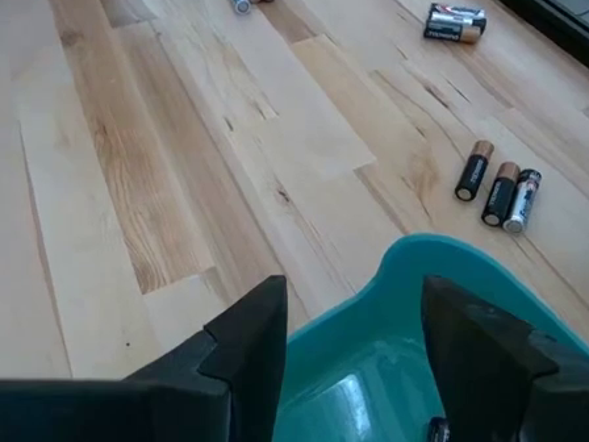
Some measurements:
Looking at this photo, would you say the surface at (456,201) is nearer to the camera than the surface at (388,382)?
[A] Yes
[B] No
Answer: [B]
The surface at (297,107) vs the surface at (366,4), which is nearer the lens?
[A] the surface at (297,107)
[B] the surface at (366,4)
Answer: [A]
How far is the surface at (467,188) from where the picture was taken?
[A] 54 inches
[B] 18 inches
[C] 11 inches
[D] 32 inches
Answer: [C]
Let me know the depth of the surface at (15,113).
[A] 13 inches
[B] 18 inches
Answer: [A]
